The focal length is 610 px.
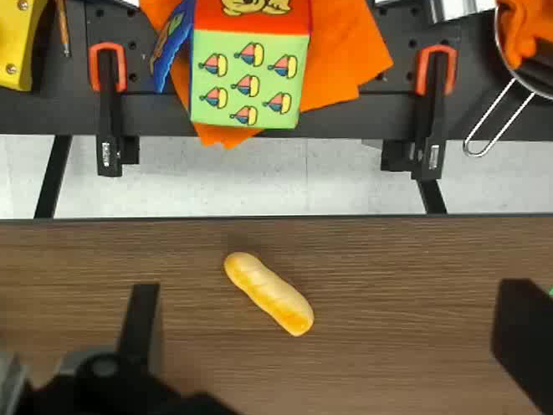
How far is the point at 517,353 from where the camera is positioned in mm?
156

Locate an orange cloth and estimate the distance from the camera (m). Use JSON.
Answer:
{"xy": [346, 70], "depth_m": 0.512}

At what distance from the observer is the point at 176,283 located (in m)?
0.561

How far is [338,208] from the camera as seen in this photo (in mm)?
1239

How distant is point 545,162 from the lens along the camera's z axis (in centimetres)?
126.2

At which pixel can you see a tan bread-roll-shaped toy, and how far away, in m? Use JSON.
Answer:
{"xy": [268, 294], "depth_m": 0.537}

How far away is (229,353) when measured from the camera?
1.901ft

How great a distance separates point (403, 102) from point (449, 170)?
75.1 cm

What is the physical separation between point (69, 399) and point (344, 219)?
0.466 metres

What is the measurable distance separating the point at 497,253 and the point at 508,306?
1.418ft

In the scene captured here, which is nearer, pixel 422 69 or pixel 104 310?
pixel 422 69

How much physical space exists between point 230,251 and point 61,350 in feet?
0.628

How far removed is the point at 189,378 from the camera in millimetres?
583

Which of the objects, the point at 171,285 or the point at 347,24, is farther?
the point at 171,285

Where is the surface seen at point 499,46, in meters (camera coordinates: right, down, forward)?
(0.176, -0.127, 0.513)

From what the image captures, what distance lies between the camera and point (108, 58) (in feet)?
1.643

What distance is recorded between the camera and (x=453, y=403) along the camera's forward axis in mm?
603

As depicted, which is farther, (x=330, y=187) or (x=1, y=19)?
(x=330, y=187)

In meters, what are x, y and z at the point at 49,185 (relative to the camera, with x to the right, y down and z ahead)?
(-0.371, -0.037, 0.979)
